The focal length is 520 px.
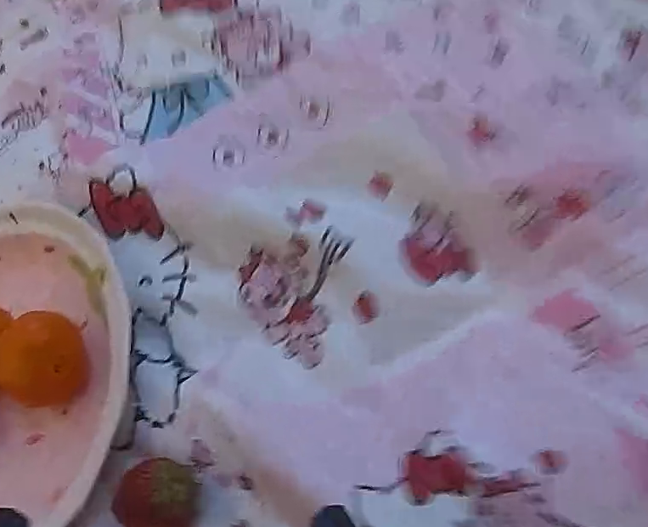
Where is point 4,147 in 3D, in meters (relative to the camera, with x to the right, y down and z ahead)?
(-0.198, -0.086, 0.291)

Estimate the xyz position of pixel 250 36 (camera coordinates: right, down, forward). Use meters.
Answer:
(-0.031, -0.123, 0.263)

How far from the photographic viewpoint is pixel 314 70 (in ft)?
0.783

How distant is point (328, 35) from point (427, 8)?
53 millimetres

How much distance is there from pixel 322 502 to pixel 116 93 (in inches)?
9.57

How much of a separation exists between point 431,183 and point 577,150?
6.3 cm

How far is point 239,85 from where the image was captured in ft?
0.816

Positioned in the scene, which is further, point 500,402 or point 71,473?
point 71,473

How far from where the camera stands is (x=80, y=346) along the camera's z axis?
0.674ft

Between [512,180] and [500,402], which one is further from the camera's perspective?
[512,180]

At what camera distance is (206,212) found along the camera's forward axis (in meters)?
0.221

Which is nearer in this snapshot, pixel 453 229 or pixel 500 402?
pixel 500 402

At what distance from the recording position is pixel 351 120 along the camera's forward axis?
8.68 inches

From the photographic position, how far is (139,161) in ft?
0.773

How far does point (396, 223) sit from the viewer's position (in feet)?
0.661

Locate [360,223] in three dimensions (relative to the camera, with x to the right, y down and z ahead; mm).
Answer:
(14, -15, 203)

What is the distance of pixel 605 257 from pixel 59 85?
315 millimetres

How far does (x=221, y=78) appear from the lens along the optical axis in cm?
25.5

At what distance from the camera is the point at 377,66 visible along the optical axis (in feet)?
0.748

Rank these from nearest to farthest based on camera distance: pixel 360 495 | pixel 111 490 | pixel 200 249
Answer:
pixel 360 495 → pixel 111 490 → pixel 200 249

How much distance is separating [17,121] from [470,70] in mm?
279

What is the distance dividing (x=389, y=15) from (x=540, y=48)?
0.075 metres

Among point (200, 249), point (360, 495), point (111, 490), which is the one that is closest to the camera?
point (360, 495)
